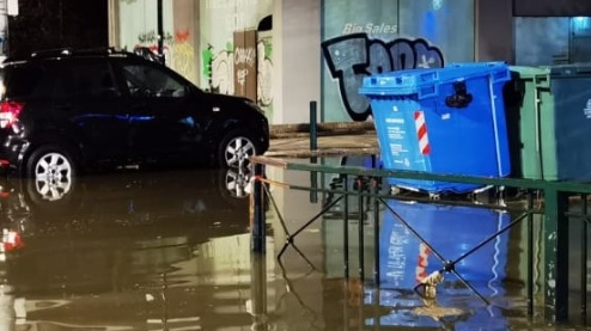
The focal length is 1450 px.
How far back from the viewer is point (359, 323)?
8693 millimetres

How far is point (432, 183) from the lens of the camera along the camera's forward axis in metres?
15.6

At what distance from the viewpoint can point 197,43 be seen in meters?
31.7

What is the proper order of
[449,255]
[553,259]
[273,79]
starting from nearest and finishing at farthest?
[553,259]
[449,255]
[273,79]

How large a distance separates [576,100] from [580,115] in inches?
6.8

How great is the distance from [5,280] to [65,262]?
0.98 meters

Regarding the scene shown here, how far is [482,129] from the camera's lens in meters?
14.9

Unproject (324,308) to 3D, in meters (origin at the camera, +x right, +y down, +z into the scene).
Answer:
(0.19, 0.91, 9.20)

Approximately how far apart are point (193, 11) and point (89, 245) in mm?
19782

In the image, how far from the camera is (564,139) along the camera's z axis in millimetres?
15064

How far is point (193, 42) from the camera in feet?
104

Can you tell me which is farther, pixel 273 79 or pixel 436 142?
pixel 273 79

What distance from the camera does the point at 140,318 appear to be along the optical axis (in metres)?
8.95

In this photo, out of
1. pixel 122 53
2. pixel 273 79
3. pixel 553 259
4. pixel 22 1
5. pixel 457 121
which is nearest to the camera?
pixel 553 259

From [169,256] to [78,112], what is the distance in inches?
282

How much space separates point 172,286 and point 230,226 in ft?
11.5

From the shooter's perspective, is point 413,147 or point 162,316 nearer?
point 162,316

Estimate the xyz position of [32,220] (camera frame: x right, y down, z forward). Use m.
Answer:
(-2.62, 0.55, 14.32)

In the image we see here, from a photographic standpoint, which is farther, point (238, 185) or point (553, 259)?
point (238, 185)

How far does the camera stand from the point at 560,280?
27.7 ft

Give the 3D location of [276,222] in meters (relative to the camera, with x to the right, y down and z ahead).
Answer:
(-0.18, 0.56, 14.16)

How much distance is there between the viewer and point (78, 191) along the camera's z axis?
1722 cm

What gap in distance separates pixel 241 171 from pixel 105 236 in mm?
6075
